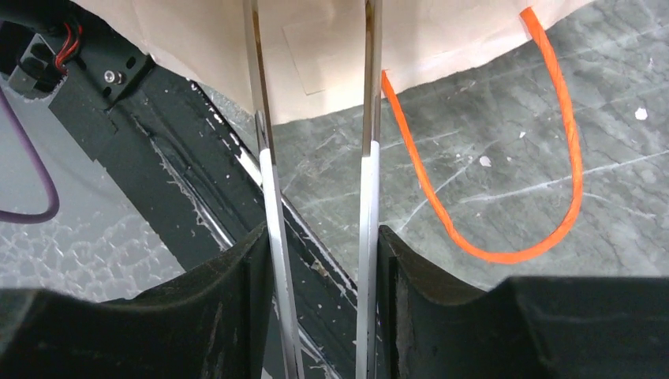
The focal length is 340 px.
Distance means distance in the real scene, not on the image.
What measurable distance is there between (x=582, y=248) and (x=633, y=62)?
12.1 centimetres

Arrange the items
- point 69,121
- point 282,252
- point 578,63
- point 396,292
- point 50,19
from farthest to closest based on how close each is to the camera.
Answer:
point 69,121 > point 50,19 > point 578,63 > point 282,252 > point 396,292

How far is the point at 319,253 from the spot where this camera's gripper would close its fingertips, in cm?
13.0

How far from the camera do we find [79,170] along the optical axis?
312mm

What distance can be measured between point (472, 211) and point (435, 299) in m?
0.198

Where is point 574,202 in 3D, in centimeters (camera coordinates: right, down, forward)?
(15.5, 1.0, 22.4)

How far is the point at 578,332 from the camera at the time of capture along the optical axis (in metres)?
0.031

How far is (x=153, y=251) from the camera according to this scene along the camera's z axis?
308mm

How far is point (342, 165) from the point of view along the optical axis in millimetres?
260

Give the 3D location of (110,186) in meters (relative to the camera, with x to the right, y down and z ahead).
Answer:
(-0.207, -0.001, 0.306)

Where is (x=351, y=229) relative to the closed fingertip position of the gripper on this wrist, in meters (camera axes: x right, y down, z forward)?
(0.014, 0.013, 0.117)

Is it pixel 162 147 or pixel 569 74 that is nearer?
pixel 569 74

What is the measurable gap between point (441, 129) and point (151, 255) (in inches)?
10.70

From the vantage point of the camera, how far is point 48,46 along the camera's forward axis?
28.5cm

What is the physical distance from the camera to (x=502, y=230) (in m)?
0.241

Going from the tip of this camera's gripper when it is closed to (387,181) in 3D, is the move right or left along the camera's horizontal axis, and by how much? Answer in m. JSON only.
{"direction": "right", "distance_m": 0.041}

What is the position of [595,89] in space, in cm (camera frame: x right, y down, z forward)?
(16.1, -6.2, 21.5)

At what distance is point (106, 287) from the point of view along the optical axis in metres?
0.327

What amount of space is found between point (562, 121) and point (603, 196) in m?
0.057

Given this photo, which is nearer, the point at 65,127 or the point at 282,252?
the point at 282,252

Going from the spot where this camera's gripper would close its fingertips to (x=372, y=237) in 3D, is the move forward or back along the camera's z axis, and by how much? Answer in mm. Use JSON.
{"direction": "back", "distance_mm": 19}

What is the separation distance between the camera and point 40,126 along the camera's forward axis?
0.314 m

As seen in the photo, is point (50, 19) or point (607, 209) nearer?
point (607, 209)

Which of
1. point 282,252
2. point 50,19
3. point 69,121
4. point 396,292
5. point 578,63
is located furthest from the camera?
point 69,121

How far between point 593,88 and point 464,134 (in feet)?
0.269

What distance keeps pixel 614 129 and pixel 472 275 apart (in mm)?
132

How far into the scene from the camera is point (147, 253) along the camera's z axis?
1.016 feet
